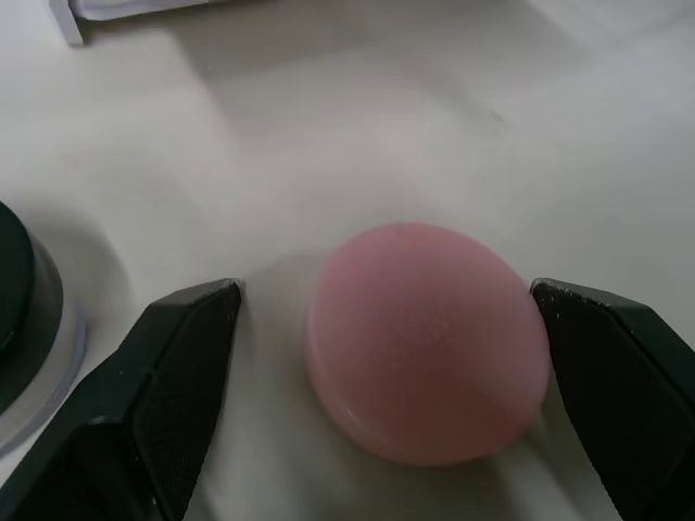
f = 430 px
distance point x=616, y=480 and point x=466, y=366
Use inches. Leave out the unit. 1.1
Is point x=310, y=226 farther from the camera than point x=441, y=295? Answer yes or no. yes
distance camera the pink sponge seen at x=425, y=341
Use inches. Leave out the unit. If something is missing from the image, reply "N/A". 3.4
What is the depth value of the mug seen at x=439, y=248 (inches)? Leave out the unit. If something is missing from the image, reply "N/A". N/A
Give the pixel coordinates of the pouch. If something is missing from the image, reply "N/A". N/A
